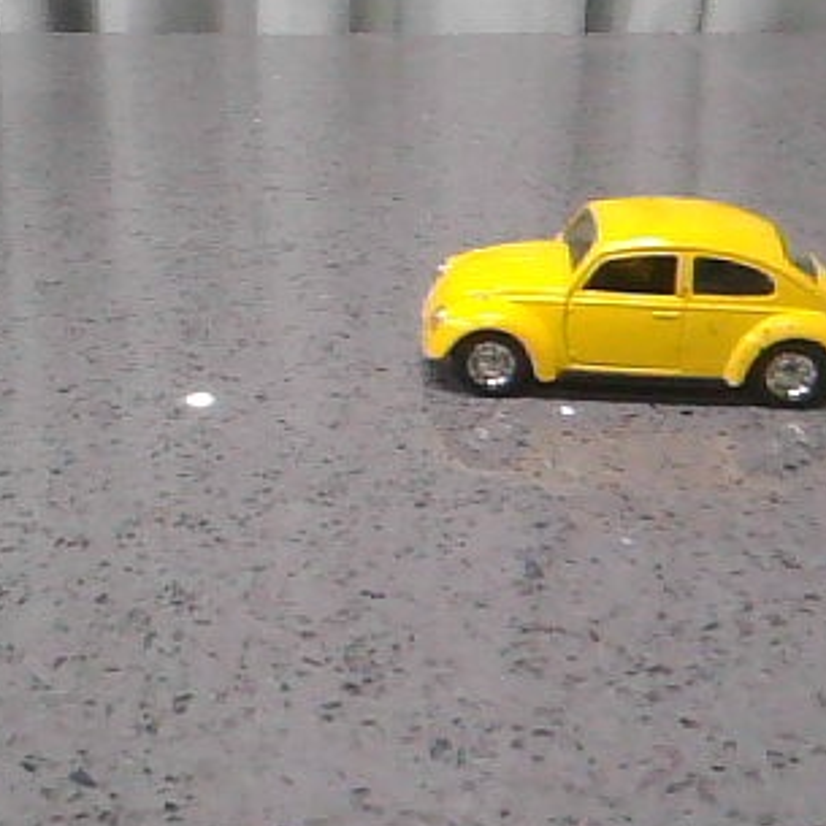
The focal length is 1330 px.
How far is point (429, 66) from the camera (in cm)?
78.7
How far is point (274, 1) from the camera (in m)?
0.749
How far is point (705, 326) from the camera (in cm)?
30.3
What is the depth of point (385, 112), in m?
0.853
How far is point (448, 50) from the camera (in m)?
0.771
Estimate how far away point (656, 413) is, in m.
0.311
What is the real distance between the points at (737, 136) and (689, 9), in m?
0.080
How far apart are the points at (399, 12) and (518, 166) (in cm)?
12.9
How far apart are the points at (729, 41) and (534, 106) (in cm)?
11.5
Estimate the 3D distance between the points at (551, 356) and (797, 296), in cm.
5.8
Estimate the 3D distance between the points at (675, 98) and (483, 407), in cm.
50.5
